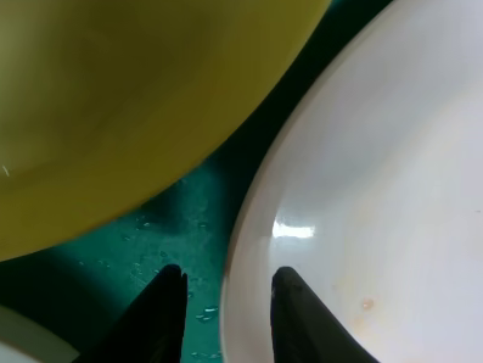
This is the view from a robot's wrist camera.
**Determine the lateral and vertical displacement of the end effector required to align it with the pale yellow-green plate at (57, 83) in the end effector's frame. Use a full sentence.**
Aligning the claw with the pale yellow-green plate at (57, 83) in the end effector's frame takes 3.8 cm left and 4.5 cm up.

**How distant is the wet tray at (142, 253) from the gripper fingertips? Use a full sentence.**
From the fingertips, the distance to the wet tray at (142, 253) comes to 2.8 cm.

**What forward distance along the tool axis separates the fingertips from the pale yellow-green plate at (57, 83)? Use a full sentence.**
Along the tool axis, the pale yellow-green plate at (57, 83) sits beyond the tool tip by 1.6 cm.

